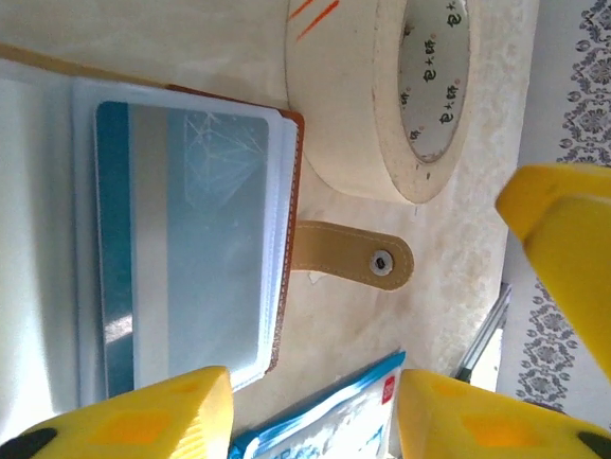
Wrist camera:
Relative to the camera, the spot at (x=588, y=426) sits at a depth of 64 mm.
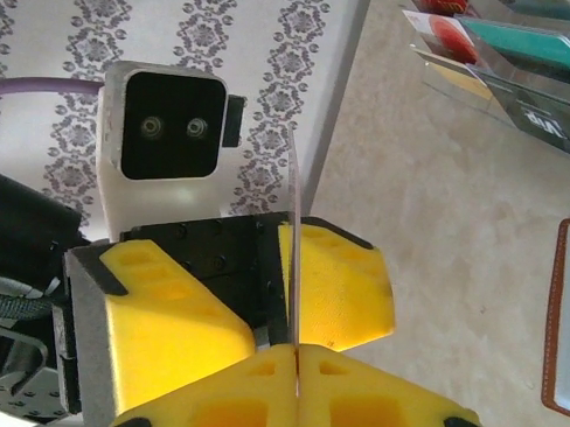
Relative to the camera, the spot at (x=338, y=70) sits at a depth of 688 mm.
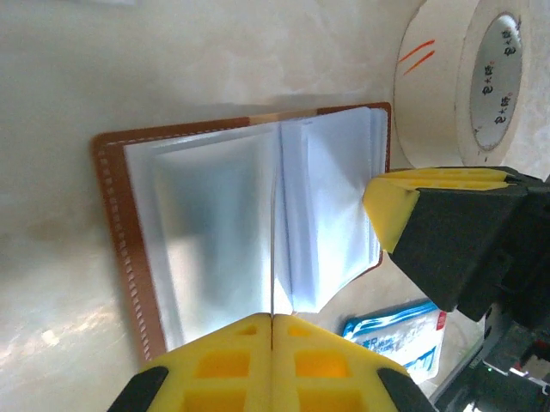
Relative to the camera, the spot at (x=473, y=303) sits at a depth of 146 mm.
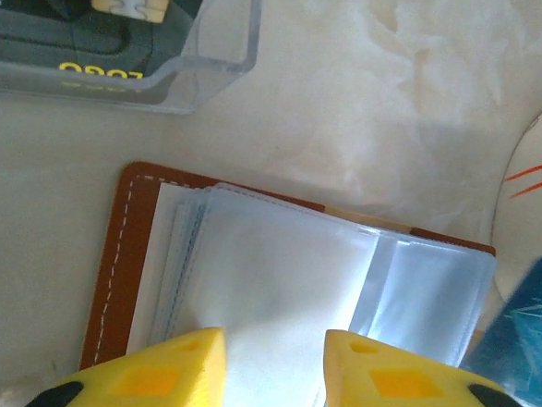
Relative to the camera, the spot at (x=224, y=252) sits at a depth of 92 mm.
